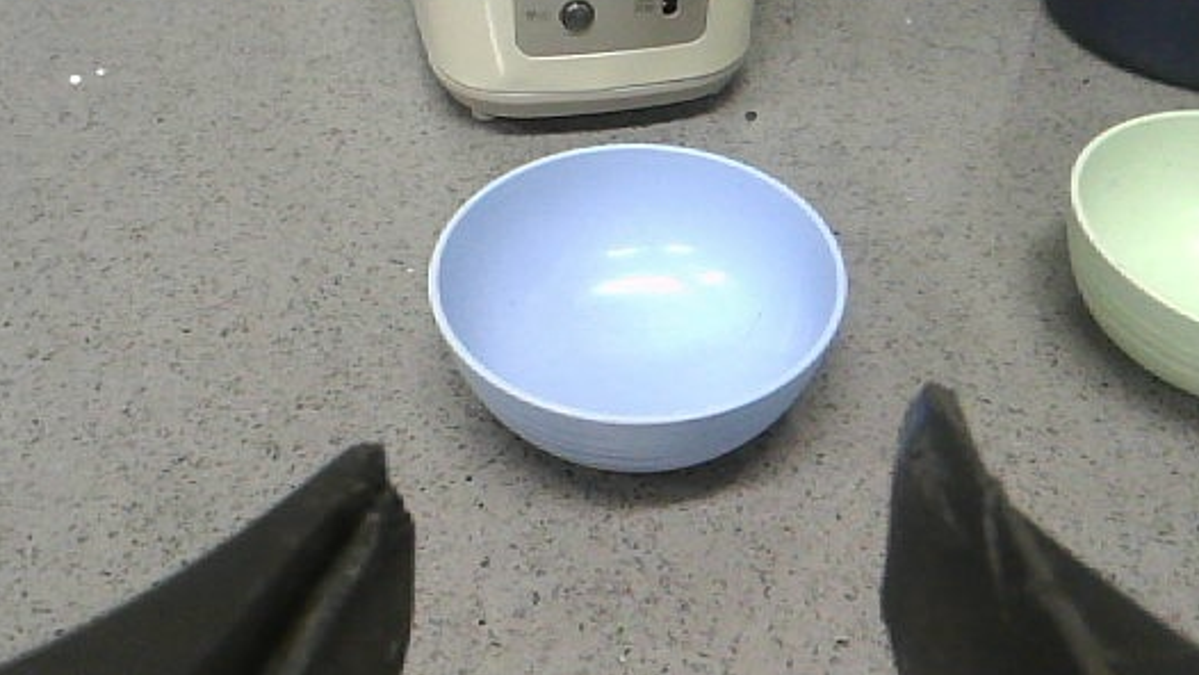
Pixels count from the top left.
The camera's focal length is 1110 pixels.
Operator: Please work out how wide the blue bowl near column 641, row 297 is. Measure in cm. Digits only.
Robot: 12.6
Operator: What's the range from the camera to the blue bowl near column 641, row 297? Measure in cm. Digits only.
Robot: 41.0
